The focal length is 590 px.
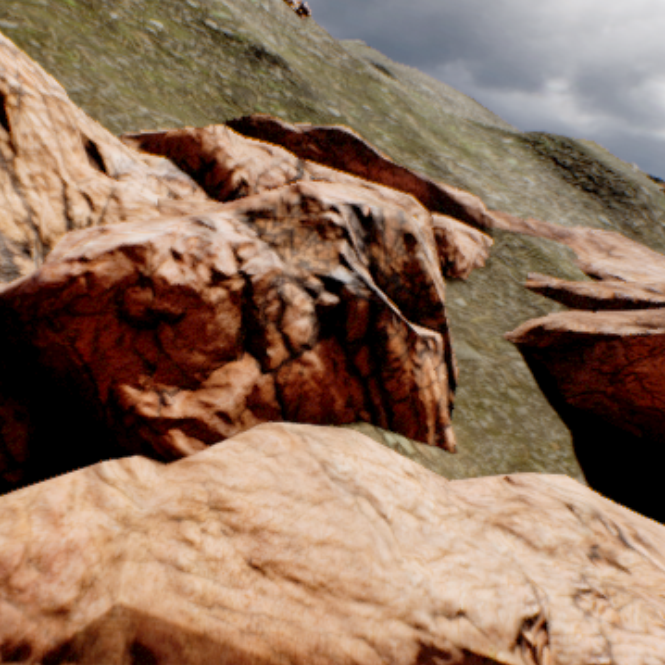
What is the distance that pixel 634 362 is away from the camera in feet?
85.2

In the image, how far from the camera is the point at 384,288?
20597mm

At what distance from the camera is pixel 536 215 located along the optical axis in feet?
160

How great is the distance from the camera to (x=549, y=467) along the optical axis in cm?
2281

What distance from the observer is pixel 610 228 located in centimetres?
5590

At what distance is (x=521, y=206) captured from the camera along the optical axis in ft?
160

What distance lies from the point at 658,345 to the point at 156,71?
1306 inches

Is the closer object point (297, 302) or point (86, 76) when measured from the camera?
point (297, 302)

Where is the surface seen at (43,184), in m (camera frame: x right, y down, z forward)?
(-9.03, -4.55, 18.02)

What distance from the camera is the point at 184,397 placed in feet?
47.6

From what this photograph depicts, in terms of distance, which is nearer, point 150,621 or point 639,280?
point 150,621

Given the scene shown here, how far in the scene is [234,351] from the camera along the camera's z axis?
15.6 metres

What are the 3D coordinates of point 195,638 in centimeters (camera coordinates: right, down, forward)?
(-246, 546, 998)

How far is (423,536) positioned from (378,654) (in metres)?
3.55

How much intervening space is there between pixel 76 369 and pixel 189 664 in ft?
23.9

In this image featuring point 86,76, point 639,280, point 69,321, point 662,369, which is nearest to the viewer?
point 69,321

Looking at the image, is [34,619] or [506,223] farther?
[506,223]

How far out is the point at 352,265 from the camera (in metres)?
18.5

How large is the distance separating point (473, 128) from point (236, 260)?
5678cm

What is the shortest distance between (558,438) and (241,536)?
1700 cm

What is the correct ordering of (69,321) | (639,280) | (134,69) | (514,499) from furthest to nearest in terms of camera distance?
(639,280), (134,69), (514,499), (69,321)

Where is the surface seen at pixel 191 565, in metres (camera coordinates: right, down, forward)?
(-2.72, 4.50, 10.84)

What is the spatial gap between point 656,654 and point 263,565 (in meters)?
7.98
